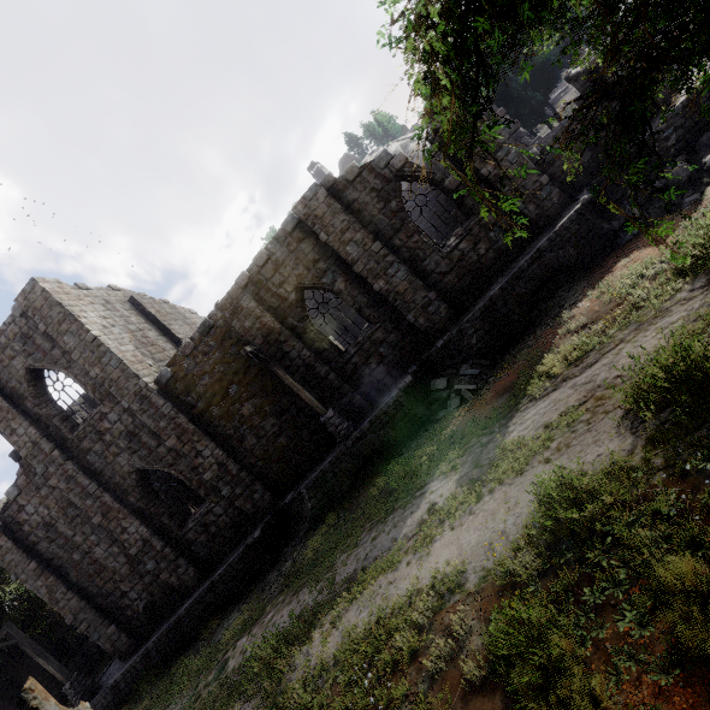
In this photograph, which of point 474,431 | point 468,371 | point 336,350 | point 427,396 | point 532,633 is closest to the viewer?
point 532,633

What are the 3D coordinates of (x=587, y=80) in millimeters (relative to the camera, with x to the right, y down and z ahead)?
(7968, -9437, 13408)

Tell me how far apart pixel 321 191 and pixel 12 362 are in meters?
14.2

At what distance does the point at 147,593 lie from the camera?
16389 millimetres

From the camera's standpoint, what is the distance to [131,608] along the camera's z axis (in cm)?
1654

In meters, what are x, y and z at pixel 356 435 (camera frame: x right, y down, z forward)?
(0.05, 2.70, 13.05)

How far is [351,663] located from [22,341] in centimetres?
1685

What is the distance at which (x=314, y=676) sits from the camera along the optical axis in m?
7.12

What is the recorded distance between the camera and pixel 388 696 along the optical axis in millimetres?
5603

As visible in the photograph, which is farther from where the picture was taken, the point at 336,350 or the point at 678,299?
the point at 336,350

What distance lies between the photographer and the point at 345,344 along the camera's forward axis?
92.8ft

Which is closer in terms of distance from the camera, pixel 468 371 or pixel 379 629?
pixel 379 629

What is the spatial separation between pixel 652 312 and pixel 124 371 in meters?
16.5

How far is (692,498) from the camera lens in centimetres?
451

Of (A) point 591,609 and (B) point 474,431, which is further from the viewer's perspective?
(B) point 474,431

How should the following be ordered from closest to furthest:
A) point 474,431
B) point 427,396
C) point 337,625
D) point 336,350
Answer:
point 337,625 → point 474,431 → point 427,396 → point 336,350

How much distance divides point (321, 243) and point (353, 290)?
2.07 meters

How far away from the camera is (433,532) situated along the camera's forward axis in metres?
7.49

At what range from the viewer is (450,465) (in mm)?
9055

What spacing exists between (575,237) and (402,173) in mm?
6123

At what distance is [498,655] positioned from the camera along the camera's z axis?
4.82 meters

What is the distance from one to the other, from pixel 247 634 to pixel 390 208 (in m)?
14.2

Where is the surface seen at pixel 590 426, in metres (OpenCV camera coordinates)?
(3.92, 1.19, 6.54)
